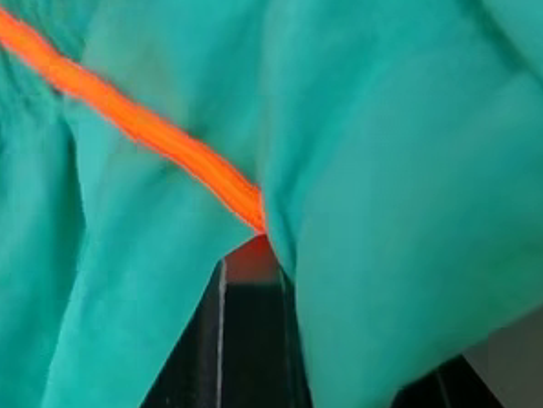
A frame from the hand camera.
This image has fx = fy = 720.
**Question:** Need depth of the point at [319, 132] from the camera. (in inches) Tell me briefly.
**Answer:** From the lens, the point at [319, 132] is about 3.0 inches away.

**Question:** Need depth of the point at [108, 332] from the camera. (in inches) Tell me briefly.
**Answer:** From the lens, the point at [108, 332] is about 4.5 inches away.

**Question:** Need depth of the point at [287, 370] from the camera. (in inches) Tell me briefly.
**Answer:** From the lens, the point at [287, 370] is about 2.5 inches away.

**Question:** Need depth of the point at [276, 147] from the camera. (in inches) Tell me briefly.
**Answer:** From the lens, the point at [276, 147] is about 3.1 inches away.

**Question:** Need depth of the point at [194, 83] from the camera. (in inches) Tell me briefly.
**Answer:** From the lens, the point at [194, 83] is about 4.5 inches away.

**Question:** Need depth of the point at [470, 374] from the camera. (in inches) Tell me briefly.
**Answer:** From the lens, the point at [470, 374] is about 2.7 inches away.

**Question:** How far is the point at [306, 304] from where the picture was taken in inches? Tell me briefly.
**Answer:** The point at [306, 304] sits 2.7 inches from the camera.

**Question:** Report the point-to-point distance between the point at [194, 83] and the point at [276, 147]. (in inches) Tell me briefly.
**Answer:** The estimated distance from the point at [276, 147] to the point at [194, 83] is 1.5 inches.

